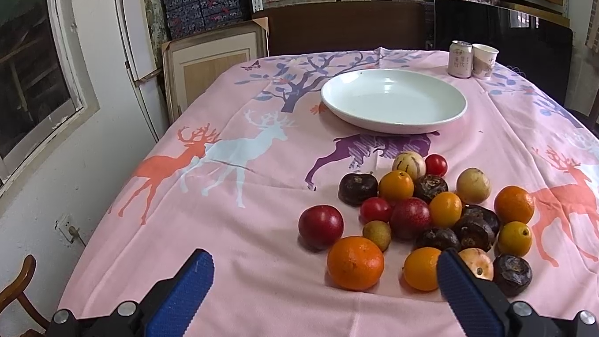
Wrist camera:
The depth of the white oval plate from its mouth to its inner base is 2.9 centimeters.
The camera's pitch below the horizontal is 36 deg.
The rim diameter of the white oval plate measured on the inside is 24.3 centimeters.
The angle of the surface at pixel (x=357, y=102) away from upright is 84 deg.
